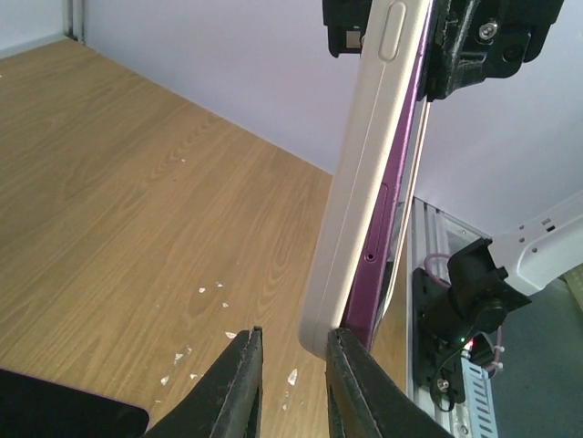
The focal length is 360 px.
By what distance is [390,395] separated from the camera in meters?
0.06

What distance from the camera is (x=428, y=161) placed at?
0.68m

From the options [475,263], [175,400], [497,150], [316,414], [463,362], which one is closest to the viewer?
[175,400]

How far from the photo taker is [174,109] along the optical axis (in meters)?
0.61

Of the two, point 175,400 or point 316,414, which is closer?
point 175,400

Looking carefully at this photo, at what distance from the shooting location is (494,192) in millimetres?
691

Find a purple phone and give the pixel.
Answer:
(378, 232)

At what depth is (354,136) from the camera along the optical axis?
0.08m

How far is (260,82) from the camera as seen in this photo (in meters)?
0.65

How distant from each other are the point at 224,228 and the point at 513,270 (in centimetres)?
34.7

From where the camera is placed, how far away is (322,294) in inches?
3.77

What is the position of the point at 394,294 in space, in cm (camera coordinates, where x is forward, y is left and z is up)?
(52.9, -15.5, -10.6)

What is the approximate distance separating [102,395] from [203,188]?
11.54 inches

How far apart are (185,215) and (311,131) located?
0.33m

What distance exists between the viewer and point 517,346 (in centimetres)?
55.7

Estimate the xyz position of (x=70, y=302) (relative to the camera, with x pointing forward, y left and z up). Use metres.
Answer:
(0.340, 0.211, -0.077)

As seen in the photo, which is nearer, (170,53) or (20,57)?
(20,57)

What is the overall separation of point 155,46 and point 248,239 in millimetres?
435
